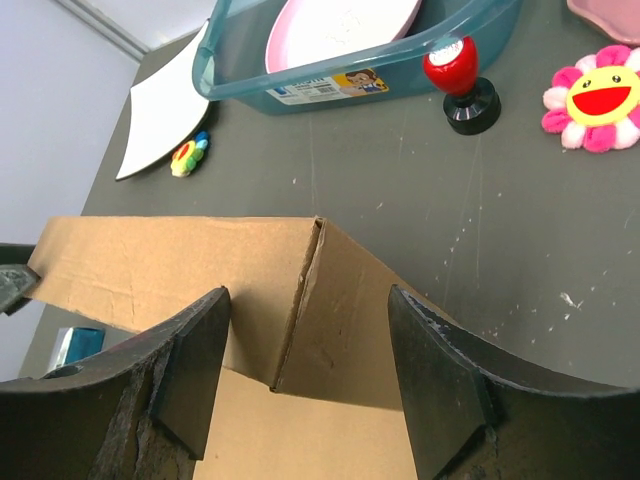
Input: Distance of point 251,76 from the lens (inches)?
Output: 19.5 inches
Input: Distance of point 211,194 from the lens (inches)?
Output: 19.6 inches
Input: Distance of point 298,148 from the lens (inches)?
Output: 17.0 inches
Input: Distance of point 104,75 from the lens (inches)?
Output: 30.5 inches
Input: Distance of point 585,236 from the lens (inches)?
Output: 9.7 inches
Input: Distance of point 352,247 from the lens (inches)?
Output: 6.0 inches
